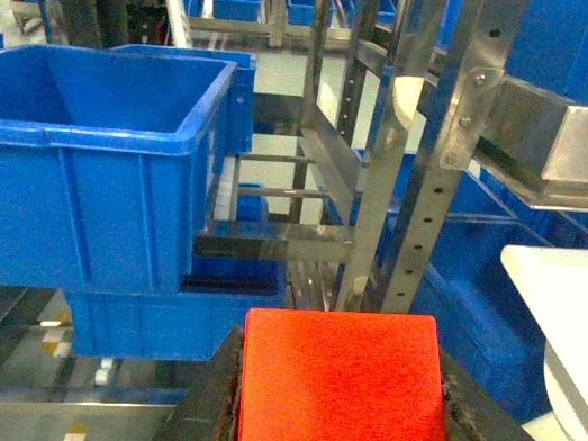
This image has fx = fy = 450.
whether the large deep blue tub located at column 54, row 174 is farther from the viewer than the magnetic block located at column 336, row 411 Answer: Yes.
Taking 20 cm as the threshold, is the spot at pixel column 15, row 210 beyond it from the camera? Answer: Yes.
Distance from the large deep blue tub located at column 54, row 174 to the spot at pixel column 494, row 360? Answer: Roughly 63.2 cm.
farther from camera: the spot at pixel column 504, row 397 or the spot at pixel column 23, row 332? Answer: The spot at pixel column 23, row 332.
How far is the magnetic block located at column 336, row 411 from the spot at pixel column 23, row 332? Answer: Roughly 112.0 cm.
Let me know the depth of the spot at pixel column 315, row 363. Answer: Roughly 7.9 cm.
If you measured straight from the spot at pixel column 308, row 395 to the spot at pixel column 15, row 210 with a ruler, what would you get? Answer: Roughly 40.9 cm.
